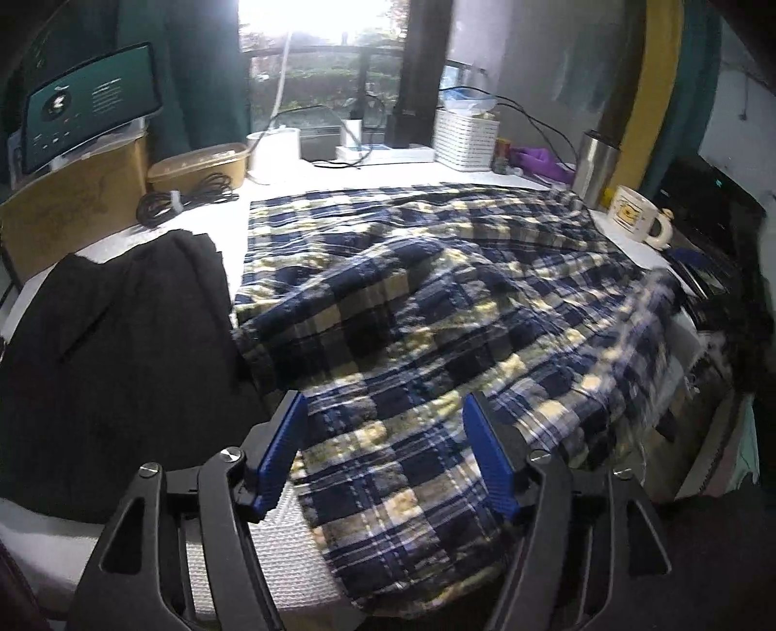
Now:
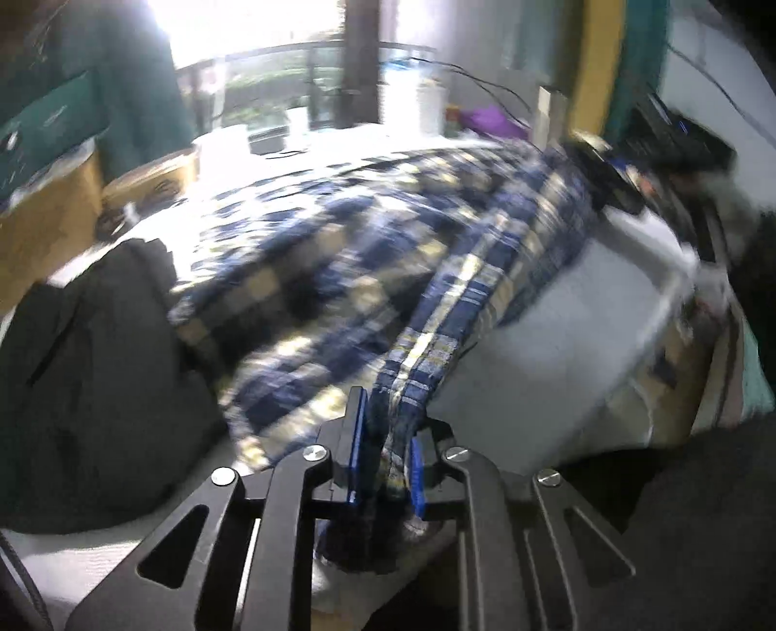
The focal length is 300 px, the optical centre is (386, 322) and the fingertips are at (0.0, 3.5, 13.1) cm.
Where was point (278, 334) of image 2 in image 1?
[332, 363]
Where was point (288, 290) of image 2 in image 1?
[349, 326]
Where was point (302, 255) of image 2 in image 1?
[366, 296]
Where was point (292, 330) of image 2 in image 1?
[346, 361]
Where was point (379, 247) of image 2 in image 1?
[438, 298]
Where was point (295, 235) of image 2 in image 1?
[360, 275]
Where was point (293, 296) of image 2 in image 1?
[352, 332]
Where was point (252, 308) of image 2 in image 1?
[312, 338]
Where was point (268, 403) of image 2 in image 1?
[317, 424]
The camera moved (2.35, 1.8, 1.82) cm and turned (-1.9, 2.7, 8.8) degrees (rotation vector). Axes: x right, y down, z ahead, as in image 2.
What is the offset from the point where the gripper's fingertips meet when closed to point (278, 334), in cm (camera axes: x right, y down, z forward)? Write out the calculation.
In image 1: (332, 363)
Lens distortion: too large to triangulate
Estimated depth ~ 15.9 cm
Right of the camera ~ -6.0 cm
Down from the camera ~ 0.7 cm
From the fingertips = (right, down, depth) - fingertips = (-6.0, 0.7, 15.9) - (0.0, 3.5, 13.1) = (-6.0, -2.8, 2.8) cm
Is that point where the fingertips would close? no
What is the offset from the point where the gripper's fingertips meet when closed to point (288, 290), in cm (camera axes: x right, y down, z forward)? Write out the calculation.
In image 1: (349, 326)
Lens distortion: small
Corrected for the turn = (349, 326) rotated by (1.9, -2.7, -8.8) degrees = (335, 323)
Parallax in x = 335 - 288 = 47 px
Pixels from centre = 335 - 386 = -51 px
Depth = (focal length * move right - pixels from centre * move ahead) / parallax = (300 * 2.35 - (-51) * 1.82) / 47 = (705 - (-92.82)) / 47 = 797.82 / 47 = 17.0 cm
Right of the camera ~ -5.8 cm
Down from the camera ~ -1.9 cm
From the fingertips = (right, down, depth) - fingertips = (-5.8, -1.9, 17.0) - (0.0, 3.5, 13.1) = (-5.8, -5.4, 3.9) cm
Is that point where the fingertips would close? no
